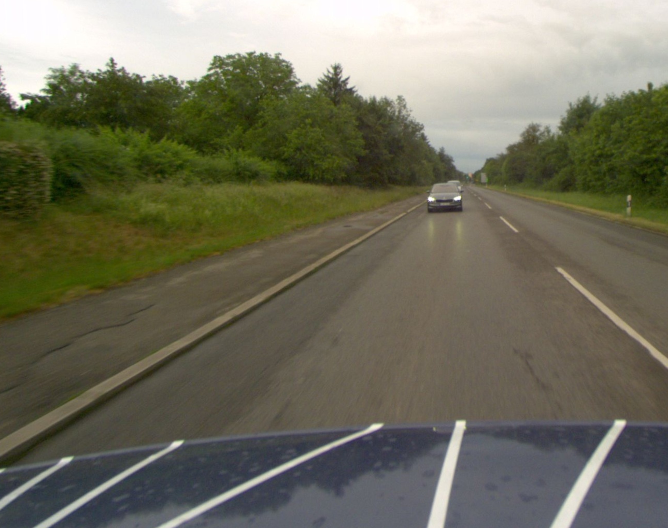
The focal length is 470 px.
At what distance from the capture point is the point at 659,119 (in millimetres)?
19075

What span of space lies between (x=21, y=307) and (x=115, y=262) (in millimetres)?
3935

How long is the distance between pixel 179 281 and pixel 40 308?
6.24 feet

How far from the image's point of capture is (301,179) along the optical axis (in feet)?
107

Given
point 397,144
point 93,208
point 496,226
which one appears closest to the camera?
point 93,208

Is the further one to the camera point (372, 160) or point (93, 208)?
point (372, 160)

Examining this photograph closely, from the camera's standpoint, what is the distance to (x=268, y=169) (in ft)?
89.6

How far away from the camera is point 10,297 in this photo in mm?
8325

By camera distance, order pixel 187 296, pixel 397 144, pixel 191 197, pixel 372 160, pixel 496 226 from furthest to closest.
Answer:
1. pixel 397 144
2. pixel 372 160
3. pixel 191 197
4. pixel 496 226
5. pixel 187 296

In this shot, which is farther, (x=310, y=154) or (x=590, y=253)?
(x=310, y=154)

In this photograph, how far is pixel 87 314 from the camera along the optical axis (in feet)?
22.8

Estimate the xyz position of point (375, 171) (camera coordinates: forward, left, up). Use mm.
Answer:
(43260, -4031, 8400)

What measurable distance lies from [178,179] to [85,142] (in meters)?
4.17

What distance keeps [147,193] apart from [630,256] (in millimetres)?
13329

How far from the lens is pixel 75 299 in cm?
767

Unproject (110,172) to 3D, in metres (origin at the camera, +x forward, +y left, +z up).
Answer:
(16.39, 6.43, 2.92)

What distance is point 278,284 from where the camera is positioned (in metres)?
8.28

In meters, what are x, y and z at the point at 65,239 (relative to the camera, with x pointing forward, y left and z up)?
(11.57, 5.22, 0.64)

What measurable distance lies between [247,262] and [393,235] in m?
5.63

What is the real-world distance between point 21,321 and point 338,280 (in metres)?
4.04

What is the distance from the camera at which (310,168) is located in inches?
1244

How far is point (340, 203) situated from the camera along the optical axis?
2821cm

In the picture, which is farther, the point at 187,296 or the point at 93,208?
the point at 93,208
